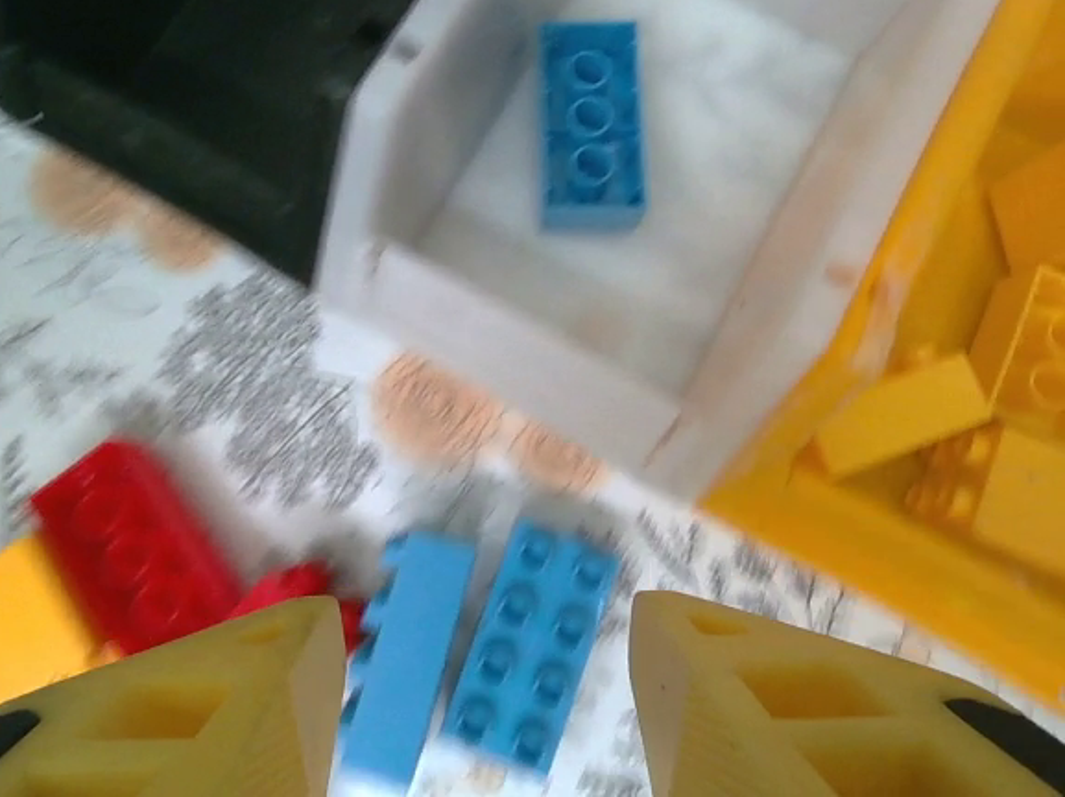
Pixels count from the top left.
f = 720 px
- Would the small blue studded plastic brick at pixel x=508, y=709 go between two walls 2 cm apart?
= no
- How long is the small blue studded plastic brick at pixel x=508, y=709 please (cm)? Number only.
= 6.1
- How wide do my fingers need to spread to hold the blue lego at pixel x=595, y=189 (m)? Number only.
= 0.030
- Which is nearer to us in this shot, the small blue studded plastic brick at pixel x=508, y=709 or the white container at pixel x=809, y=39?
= small blue studded plastic brick
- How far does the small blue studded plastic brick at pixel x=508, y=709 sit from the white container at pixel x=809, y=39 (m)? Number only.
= 0.238
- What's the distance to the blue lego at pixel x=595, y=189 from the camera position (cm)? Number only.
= 21.6
